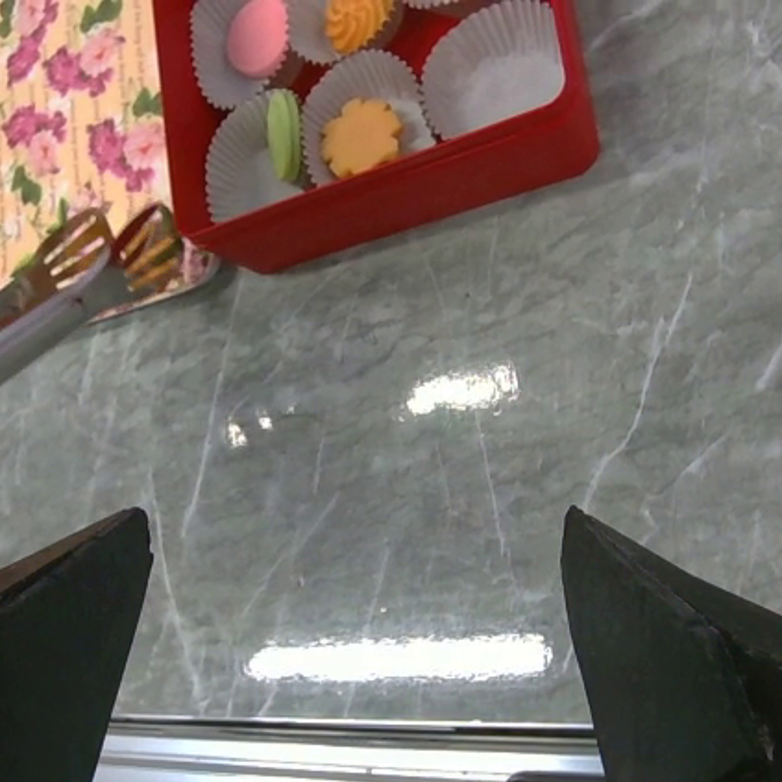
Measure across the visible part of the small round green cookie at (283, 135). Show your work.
True size ≈ 4.5 cm
Endpoints: (281, 89), (286, 180)
Apparent size = √((286 - 281)² + (180 - 89)²) = 91 px
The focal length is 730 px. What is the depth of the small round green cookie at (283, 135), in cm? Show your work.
Depth = focal length · true size / apparent size = 730 · 4.5 / 91 = 36.1 cm
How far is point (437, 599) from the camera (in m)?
0.358
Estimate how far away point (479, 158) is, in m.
0.310
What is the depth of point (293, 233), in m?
0.360
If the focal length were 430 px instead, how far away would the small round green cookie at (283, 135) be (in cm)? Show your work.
Depth = focal length · true size / apparent size = 430 · 4.5 / 91 = 21.3 cm
